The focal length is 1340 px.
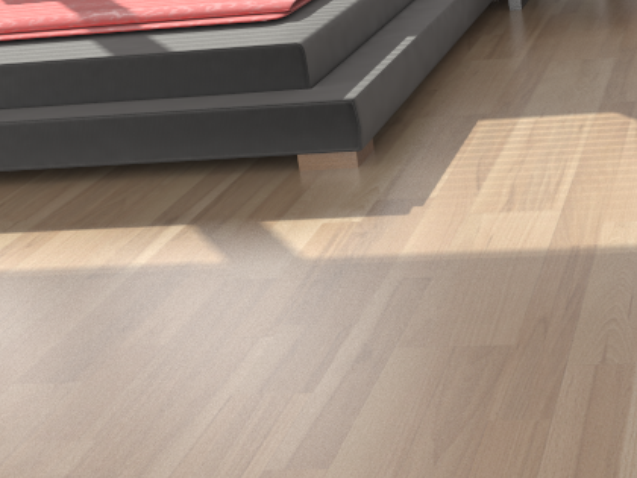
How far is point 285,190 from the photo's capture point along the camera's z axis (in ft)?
11.1

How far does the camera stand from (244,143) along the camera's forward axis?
138 inches

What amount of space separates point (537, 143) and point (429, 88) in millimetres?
790

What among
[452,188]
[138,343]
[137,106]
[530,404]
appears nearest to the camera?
[530,404]

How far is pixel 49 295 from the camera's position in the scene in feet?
9.60

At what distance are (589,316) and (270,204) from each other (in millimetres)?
1109

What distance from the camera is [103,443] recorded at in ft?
7.33

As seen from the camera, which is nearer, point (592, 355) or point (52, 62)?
point (592, 355)

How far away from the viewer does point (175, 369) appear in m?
2.46

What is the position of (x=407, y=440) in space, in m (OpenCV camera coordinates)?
(0.14, 0.31, 2.07)

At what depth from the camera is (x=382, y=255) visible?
2841 mm

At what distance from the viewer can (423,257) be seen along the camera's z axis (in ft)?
9.17

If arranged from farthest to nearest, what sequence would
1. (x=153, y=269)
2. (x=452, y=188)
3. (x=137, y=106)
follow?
(x=137, y=106), (x=452, y=188), (x=153, y=269)

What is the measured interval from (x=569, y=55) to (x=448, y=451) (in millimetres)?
2572

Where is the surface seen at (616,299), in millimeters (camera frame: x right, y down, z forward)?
(545, 113, 2435)

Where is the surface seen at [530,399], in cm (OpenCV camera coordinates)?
(33, 25, 213)

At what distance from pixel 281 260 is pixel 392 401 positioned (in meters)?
0.77

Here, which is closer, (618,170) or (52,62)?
(618,170)

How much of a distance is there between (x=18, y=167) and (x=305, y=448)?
1882 millimetres

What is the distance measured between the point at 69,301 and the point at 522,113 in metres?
1.47

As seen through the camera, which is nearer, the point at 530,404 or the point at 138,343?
the point at 530,404

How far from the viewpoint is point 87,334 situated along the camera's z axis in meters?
2.69

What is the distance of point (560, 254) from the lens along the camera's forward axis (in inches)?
106
